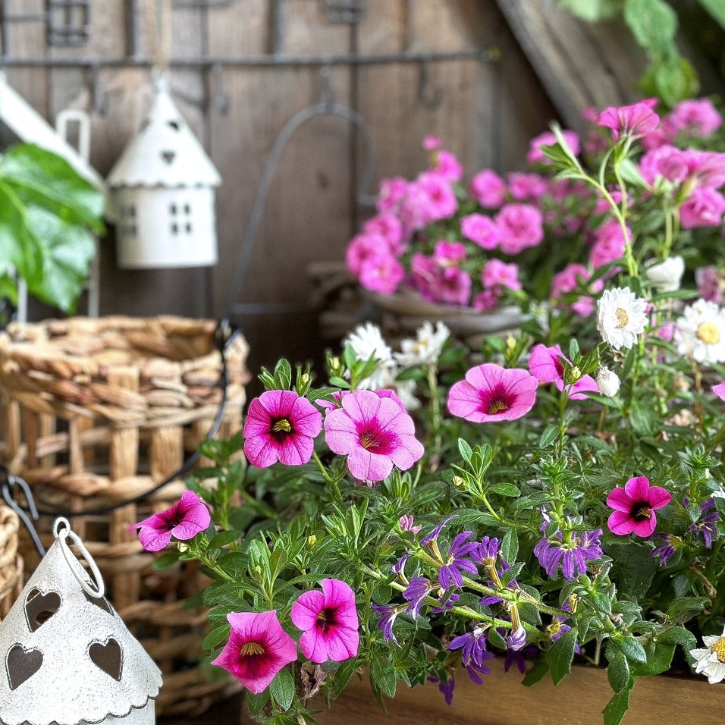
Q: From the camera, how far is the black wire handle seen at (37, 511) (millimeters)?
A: Approximately 864 millimeters
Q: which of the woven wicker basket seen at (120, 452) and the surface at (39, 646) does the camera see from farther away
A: The woven wicker basket seen at (120, 452)
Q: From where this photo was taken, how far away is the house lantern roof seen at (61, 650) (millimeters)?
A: Approximately 715 millimeters
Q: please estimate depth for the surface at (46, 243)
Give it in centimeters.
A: Approximately 96.0 centimeters
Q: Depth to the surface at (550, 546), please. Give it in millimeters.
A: Approximately 687 millimeters
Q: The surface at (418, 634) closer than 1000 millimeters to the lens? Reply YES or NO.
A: YES
